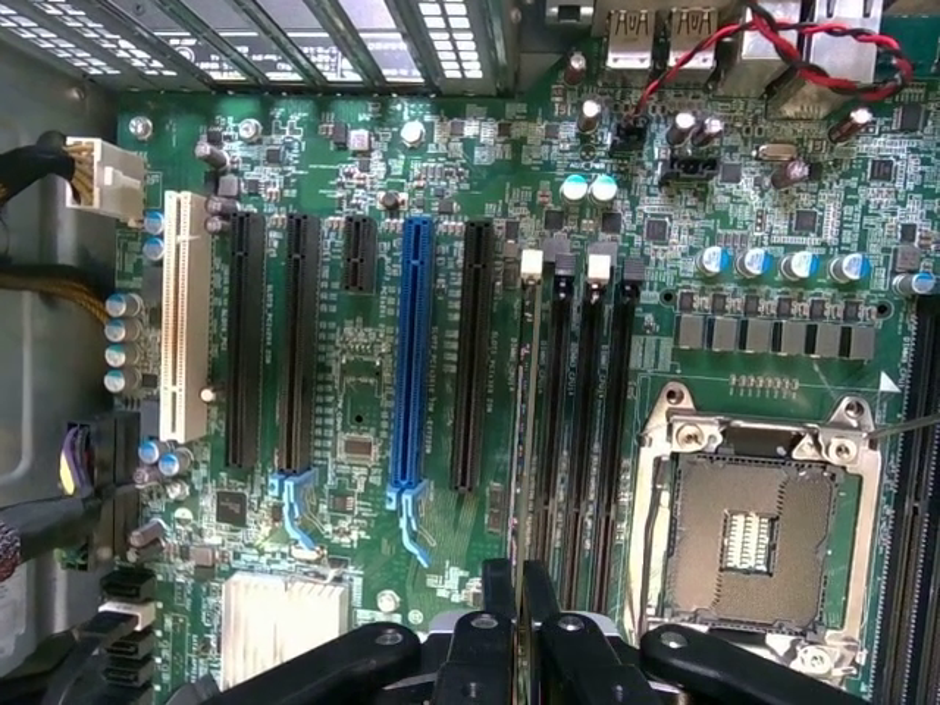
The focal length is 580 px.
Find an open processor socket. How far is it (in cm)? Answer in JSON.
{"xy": [757, 536], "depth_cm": 19.2}
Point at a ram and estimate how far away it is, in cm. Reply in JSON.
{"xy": [523, 442], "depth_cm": 19.8}
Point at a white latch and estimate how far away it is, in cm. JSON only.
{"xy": [532, 266], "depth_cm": 17.7}
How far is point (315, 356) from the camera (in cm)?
20.6
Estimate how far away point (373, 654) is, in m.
0.09
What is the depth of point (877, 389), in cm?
18.4
